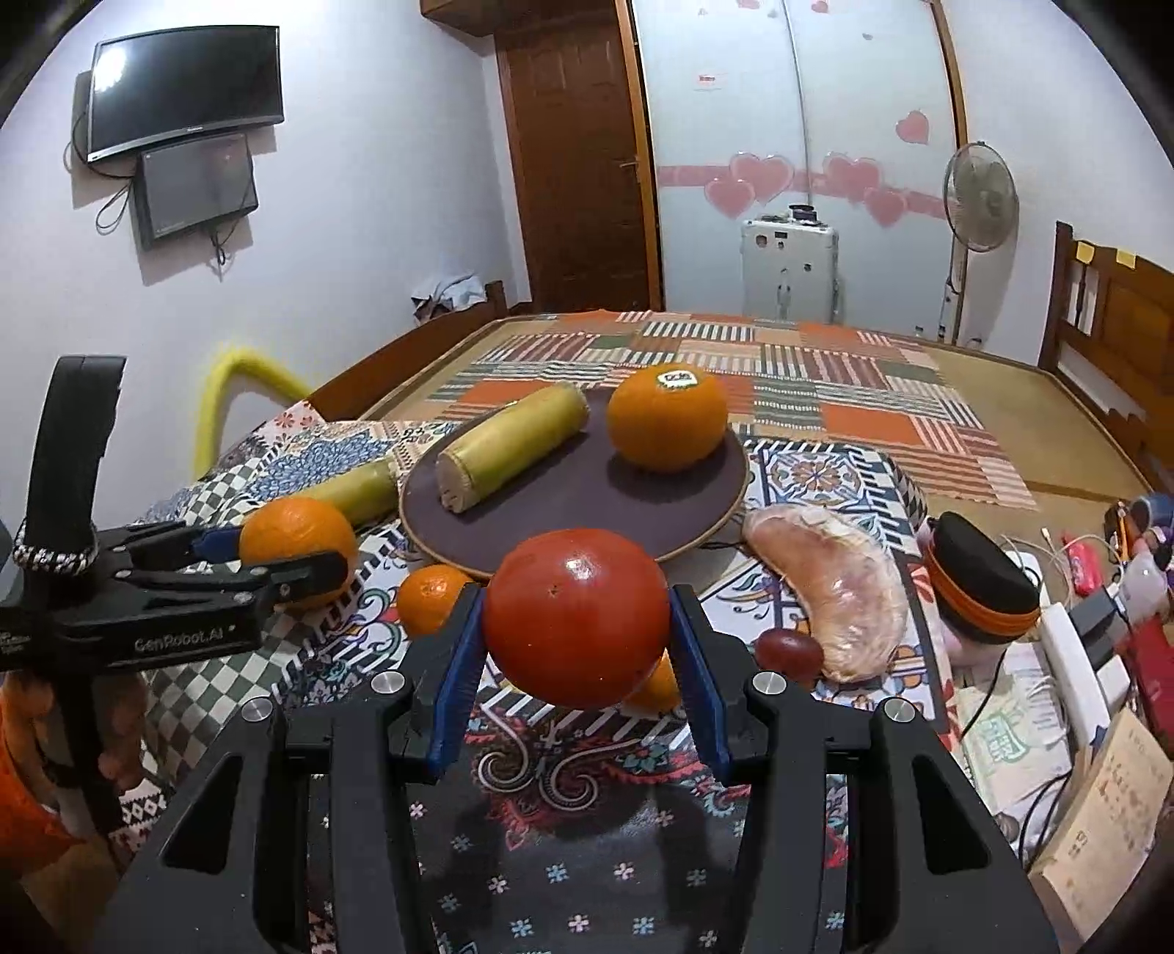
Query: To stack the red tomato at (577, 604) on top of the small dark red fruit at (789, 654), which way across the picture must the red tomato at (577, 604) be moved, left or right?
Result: Right
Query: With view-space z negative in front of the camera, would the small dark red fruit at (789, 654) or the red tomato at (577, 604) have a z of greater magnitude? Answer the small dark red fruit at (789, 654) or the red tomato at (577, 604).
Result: The small dark red fruit
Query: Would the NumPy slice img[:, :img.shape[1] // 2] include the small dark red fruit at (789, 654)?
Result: No
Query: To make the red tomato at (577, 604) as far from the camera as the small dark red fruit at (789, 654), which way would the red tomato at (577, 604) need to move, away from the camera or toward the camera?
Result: Away from the camera
